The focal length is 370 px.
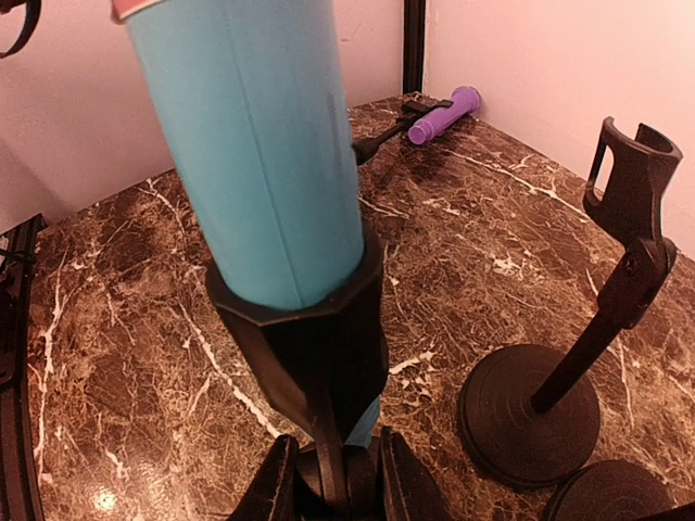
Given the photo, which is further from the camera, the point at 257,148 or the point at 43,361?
the point at 43,361

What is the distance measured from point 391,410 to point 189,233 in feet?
0.927

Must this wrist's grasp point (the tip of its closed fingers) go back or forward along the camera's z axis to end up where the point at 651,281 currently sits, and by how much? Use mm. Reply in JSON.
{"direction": "forward", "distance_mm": 20}

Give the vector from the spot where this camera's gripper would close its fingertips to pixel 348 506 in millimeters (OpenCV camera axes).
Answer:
(2, -4, -31)

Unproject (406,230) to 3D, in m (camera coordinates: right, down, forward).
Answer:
(0.071, -0.031, 0.375)

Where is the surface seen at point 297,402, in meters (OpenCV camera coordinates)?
(-0.009, 0.033, 0.082)

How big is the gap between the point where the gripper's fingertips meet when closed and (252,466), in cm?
16.2

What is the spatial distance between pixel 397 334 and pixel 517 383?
0.101 m

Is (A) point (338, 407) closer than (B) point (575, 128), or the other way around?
(A) point (338, 407)

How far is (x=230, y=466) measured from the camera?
219mm

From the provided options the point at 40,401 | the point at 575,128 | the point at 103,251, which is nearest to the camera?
the point at 40,401

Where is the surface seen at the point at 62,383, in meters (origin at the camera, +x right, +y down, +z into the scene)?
(-0.245, 0.109, 0.257)

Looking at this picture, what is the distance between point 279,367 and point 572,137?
0.563 meters

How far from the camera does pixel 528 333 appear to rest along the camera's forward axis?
28.0 centimetres

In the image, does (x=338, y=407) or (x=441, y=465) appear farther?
(x=441, y=465)

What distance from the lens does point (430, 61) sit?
0.632 meters

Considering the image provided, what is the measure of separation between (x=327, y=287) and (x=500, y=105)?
0.608m

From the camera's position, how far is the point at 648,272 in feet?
0.372

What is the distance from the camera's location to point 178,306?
0.318 metres

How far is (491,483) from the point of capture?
20.0cm

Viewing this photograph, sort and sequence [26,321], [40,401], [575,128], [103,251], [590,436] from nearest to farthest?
[590,436] < [40,401] < [26,321] < [103,251] < [575,128]

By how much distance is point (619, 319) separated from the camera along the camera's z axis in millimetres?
132

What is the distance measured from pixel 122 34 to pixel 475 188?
1.660 feet

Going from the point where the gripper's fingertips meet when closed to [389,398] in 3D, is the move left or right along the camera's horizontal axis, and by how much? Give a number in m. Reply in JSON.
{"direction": "right", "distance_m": 0.037}

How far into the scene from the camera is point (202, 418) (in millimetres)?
243

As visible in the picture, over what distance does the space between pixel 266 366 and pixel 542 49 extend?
22.72 inches

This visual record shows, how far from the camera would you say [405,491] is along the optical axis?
0.200 feet
